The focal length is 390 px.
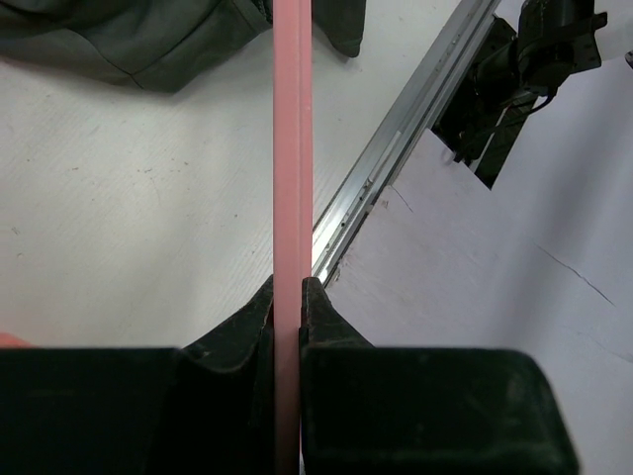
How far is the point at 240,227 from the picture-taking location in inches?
14.54

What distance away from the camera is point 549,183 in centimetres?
53.0

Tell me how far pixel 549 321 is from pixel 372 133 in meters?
0.343

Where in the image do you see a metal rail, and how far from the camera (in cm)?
(416, 129), 45.5 cm

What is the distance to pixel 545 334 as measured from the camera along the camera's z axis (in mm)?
504

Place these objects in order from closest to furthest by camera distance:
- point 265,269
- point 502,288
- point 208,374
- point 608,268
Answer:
point 208,374 → point 265,269 → point 502,288 → point 608,268

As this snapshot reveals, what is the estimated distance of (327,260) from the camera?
400 mm

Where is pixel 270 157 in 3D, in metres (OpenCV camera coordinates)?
(-0.038, -0.083, 0.386)

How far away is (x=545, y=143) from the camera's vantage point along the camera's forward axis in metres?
0.534

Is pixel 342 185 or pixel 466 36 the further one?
pixel 466 36

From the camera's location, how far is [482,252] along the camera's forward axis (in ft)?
1.555

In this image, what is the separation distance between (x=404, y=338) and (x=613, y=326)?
1.184 feet

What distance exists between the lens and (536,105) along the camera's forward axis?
0.531 meters

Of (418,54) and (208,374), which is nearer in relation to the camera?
(208,374)

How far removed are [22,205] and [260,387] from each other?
12.81 inches

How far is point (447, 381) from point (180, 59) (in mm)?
359

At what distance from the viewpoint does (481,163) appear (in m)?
0.487

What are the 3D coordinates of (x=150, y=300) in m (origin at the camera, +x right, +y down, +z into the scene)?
(-0.137, 0.051, 0.335)
